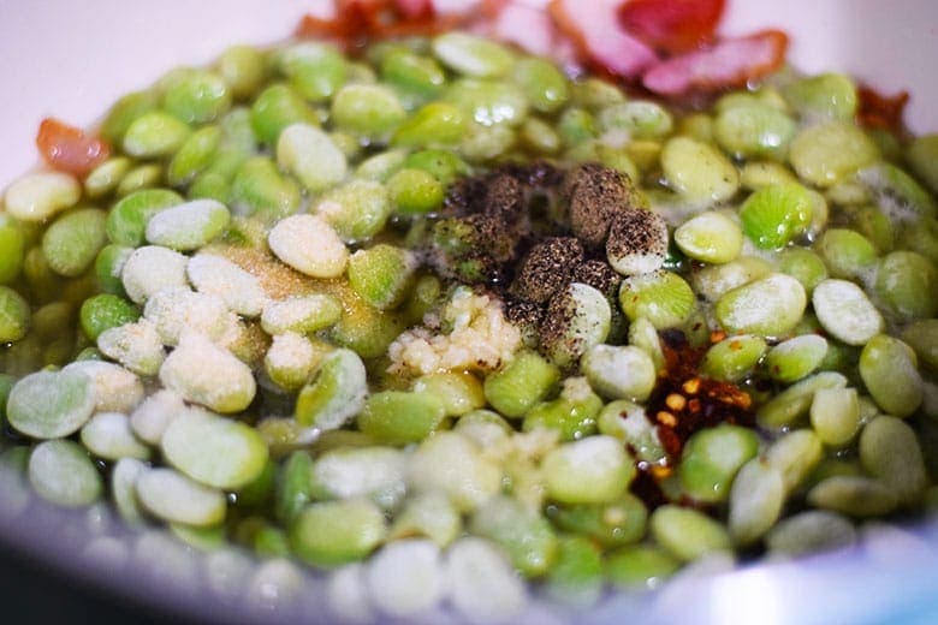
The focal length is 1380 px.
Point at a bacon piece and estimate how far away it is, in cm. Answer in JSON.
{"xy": [719, 65], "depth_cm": 35.3}
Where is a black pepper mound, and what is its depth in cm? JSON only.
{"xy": [533, 238], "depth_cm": 31.3}
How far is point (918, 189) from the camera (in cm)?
31.9
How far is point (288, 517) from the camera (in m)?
0.263
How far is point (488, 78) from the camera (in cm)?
35.1
